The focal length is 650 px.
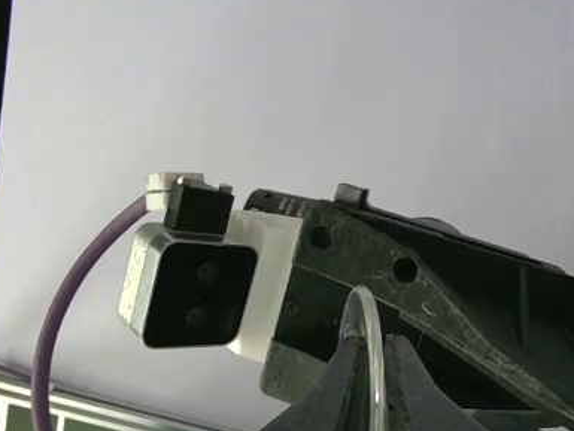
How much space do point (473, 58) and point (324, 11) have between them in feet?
0.601

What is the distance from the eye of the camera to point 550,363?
0.551 ft

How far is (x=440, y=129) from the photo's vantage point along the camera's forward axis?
0.776 metres

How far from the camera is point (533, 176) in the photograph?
0.766 meters

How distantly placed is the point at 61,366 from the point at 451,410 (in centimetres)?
92.1

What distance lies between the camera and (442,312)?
0.611ft

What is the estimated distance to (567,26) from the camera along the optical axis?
724 millimetres

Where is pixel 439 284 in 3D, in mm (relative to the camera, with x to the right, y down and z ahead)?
(46, 21, 191)

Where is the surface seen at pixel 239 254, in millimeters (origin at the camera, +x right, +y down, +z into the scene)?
(-17, 15, 249)

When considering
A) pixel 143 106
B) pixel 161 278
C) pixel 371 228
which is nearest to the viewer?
pixel 371 228

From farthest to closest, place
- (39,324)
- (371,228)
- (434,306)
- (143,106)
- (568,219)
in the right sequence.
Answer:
(39,324)
(143,106)
(568,219)
(371,228)
(434,306)

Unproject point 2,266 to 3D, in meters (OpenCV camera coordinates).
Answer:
(-0.375, 0.070, 0.918)

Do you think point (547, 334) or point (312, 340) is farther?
point (312, 340)

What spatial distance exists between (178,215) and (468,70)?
1.976 ft

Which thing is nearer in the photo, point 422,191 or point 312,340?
point 312,340

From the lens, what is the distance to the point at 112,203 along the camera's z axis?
2.862ft

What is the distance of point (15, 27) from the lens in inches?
33.37

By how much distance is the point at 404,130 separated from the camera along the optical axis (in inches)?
30.89

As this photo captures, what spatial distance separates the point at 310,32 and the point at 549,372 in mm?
673

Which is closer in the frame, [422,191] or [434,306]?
[434,306]

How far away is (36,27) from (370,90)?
410 mm

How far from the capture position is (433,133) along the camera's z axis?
779mm

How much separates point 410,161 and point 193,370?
410mm
